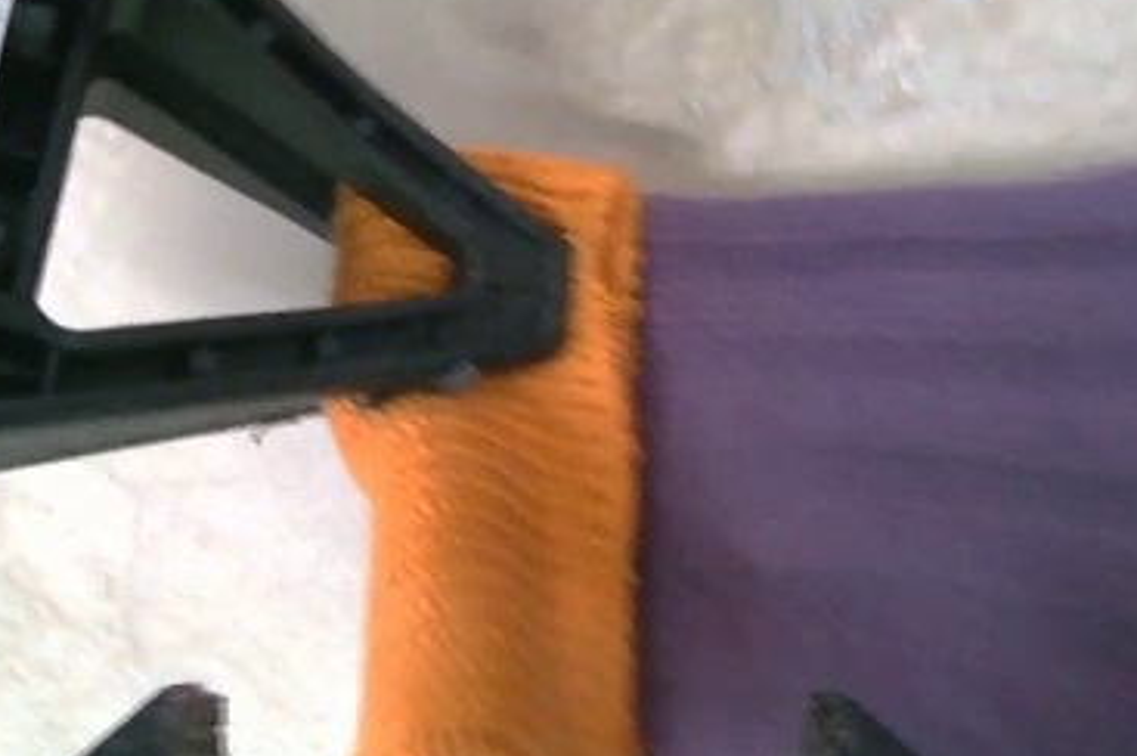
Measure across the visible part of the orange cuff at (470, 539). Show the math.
True span ≈ 3.0 cm
Edges: (372, 541), (635, 536)
Span in the image = sqrt((635 - 372)^2 + (541 - 536)^2) = 263 px
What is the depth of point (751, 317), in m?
0.146
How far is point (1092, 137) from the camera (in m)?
0.129
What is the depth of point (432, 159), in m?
0.139
